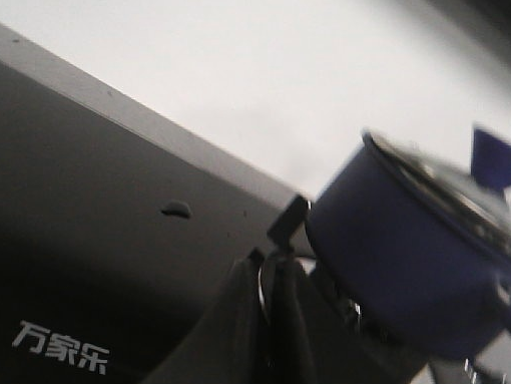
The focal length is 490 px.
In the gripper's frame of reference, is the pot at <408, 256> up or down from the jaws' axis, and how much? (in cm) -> Down by 9cm.
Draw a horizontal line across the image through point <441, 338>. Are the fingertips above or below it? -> Above.
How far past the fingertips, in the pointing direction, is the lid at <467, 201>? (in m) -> 0.16m.
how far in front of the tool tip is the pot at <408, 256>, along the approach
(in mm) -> 162mm.
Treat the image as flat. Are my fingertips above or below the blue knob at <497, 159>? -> Below.
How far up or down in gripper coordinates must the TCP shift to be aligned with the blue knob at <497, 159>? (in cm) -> Down by 5cm.
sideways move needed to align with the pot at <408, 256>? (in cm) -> Right by 9cm.
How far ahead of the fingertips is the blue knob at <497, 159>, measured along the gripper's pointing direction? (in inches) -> 8in.
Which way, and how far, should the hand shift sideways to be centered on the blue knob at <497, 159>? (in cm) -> Right by 16cm.
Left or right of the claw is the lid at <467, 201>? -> Right.
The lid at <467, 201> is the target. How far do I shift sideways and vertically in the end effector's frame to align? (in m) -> Right by 0.12m / down by 0.05m.
